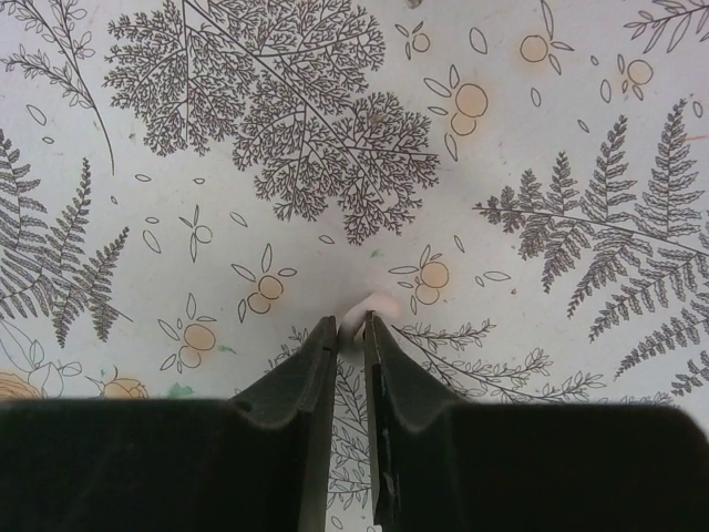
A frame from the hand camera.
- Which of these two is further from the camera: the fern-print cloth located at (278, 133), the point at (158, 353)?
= point at (158, 353)
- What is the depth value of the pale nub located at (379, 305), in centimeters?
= 16.2
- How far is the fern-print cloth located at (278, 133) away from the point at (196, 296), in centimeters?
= 6.9
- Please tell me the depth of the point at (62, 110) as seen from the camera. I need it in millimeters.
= 154
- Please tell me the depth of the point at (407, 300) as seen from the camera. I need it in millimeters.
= 161
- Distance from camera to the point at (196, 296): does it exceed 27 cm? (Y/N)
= N
